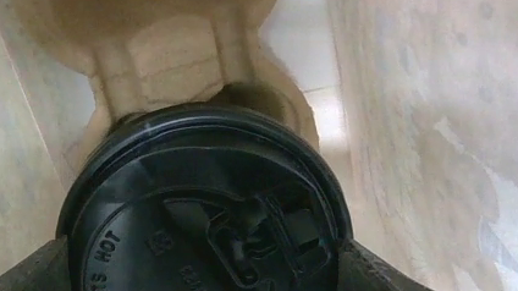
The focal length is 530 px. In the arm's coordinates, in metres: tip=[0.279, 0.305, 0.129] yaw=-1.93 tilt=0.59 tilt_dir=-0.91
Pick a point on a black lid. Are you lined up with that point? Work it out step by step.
Black lid: pixel (203, 223)
Where the gripper would land: (204, 248)
Offset right in the image ≈ -0.004 m
Offset up in the image ≈ 0.013 m
Image right, in the arm's axes = (cos(yaw), sin(yaw)) = (cos(-1.93), sin(-1.93)) = (-0.352, -0.936)
Image up, in the arm's axes = (-sin(yaw), cos(yaw)) = (0.936, -0.352)
Move = offset right * image right + offset up * image up = -0.004 * (-0.352, -0.936) + 0.013 * (0.936, -0.352) = (0.014, -0.001) m
New position = tip + move = (0.279, 0.305) + (0.014, -0.001) = (0.293, 0.304) m
Distance to move = sqrt(0.014^2 + (-0.001)^2) = 0.014 m
Lined up (within 0.02 m)? 0.014 < 0.02, so yes
